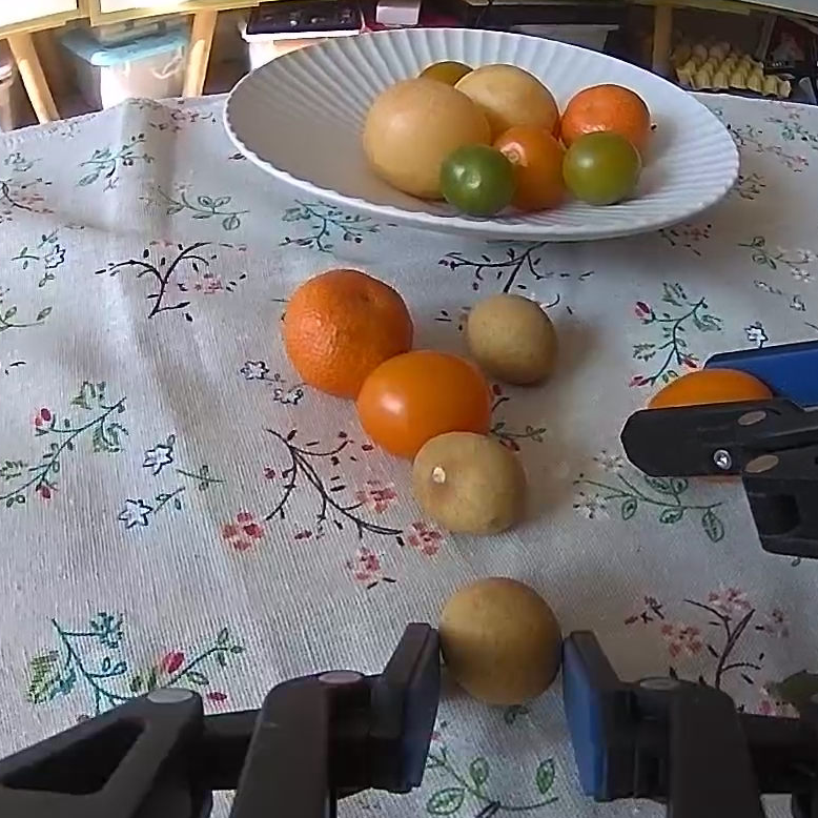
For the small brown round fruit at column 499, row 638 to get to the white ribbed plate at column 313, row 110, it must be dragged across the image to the left.
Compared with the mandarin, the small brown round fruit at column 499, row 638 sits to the right in the photo.
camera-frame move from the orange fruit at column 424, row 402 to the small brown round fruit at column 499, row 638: 19mm to the right, 49mm down and 52mm back
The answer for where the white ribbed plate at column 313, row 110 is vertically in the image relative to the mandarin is up.
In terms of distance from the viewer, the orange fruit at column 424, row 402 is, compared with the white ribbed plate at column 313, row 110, closer.
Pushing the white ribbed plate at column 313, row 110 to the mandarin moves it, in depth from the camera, closer
